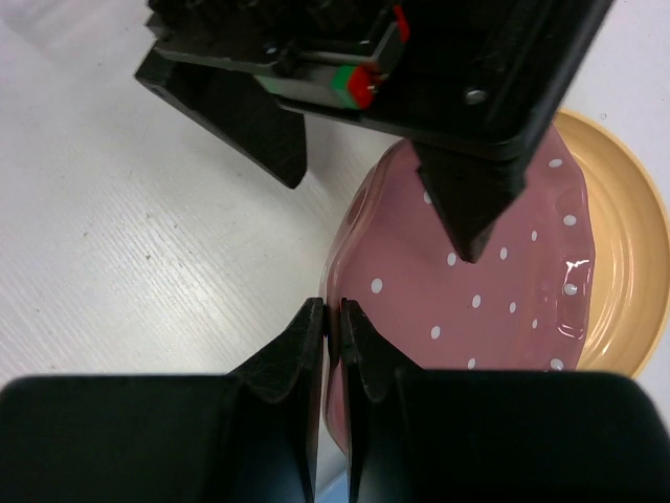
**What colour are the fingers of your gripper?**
The fingers of my gripper are black.

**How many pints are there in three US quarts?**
Six pints

**At what distance from the camera does the dark pink speckled plate located at (503,304) appear? [centimetres] Roughly is fine. Digits only.**
22

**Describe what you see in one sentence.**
My black gripper is closed around the edge of a dusty pink dish with white spots, which rests partly over a round yellowish-tan dish on a pale surface.

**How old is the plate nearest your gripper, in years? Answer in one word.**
Unknown

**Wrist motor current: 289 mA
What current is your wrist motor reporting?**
My wrist motor is reporting 289 mA.

